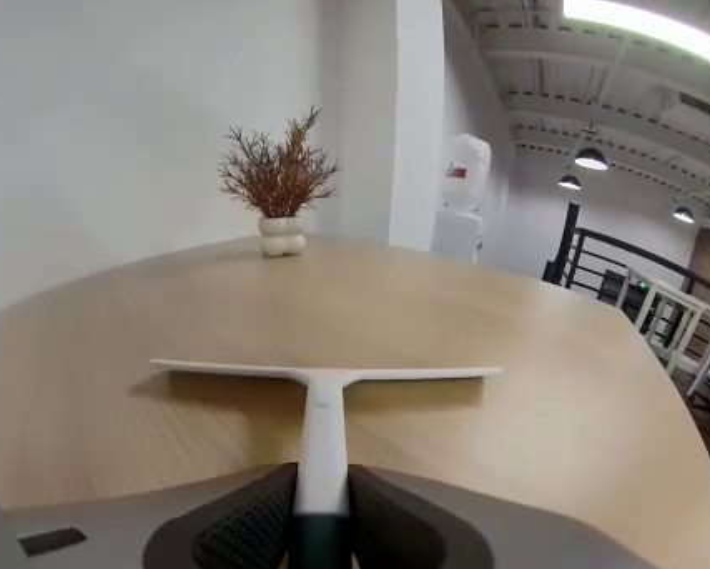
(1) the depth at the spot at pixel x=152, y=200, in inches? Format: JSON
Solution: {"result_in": 21.7}
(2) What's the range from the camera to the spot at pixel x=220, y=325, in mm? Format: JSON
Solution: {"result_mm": 237}
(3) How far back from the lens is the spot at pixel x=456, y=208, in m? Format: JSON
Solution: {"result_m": 1.578}
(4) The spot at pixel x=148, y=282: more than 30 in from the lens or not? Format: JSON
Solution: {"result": false}
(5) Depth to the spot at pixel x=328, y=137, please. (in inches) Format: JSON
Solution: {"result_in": 39.5}
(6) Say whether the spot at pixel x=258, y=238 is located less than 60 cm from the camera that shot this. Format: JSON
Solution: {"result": false}
